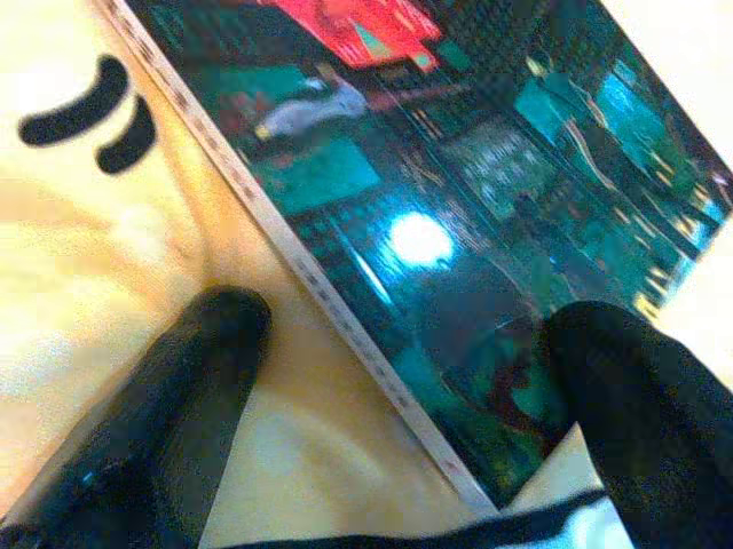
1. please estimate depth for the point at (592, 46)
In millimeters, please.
144
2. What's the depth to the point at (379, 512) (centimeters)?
9.1
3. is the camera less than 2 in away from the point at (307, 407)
No
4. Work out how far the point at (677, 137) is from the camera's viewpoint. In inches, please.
5.8
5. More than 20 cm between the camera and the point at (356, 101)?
No
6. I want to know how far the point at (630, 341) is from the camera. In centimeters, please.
7.4
